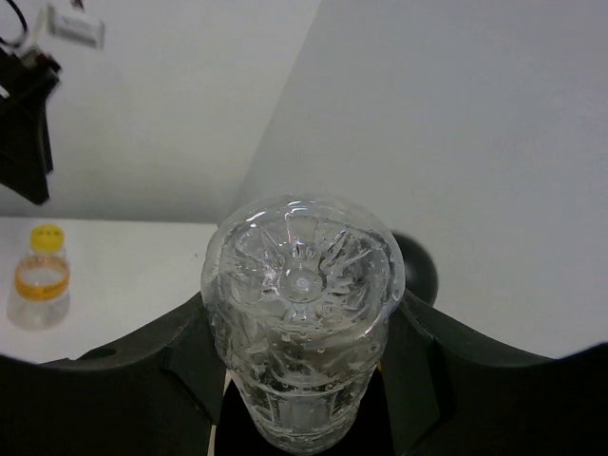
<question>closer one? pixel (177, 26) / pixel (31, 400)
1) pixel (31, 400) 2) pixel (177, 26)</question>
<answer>1) pixel (31, 400)</answer>
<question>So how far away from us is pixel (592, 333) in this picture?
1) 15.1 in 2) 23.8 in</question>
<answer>1) 15.1 in</answer>
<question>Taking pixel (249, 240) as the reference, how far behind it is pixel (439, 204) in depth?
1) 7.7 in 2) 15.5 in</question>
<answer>2) 15.5 in</answer>
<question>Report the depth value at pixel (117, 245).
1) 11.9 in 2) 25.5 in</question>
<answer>2) 25.5 in</answer>
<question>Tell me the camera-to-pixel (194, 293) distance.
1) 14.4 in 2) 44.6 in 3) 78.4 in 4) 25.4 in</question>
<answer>4) 25.4 in</answer>
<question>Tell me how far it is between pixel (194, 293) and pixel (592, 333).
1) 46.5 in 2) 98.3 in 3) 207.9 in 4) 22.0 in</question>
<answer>4) 22.0 in</answer>
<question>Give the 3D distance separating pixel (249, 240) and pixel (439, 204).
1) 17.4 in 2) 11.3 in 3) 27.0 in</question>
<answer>1) 17.4 in</answer>
